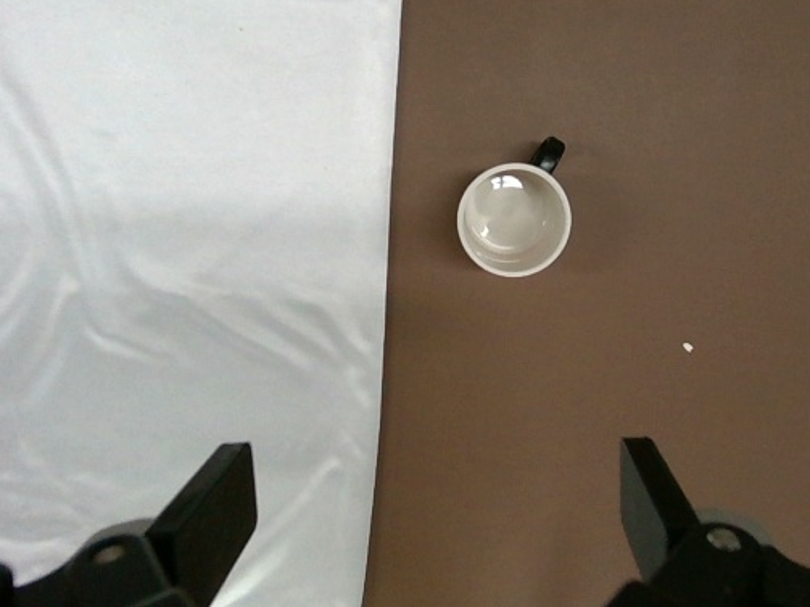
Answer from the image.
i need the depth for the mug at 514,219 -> Roughly 60.3 cm from the viewpoint.
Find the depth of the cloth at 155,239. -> It's about 59.5 cm away.
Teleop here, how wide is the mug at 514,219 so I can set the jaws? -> Just about 10.9 cm.
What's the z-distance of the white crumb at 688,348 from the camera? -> 62.2 cm.
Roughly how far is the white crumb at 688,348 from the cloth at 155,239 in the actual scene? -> Approximately 53.2 cm.
